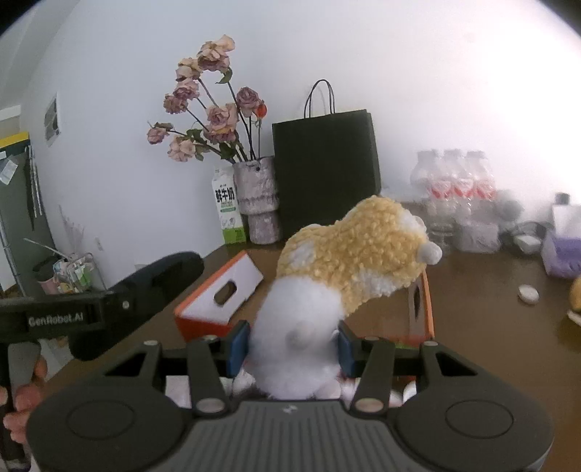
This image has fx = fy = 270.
Is it the case that point (104, 410) lies farther from the camera than point (477, 243)? Yes or no?
Answer: no
In this image, which is closer: point (98, 264) or point (279, 226)?
Answer: Point (279, 226), by the look of it.
Checking: how far is point (111, 320) from my camera right now?
Answer: That's 0.133 m.
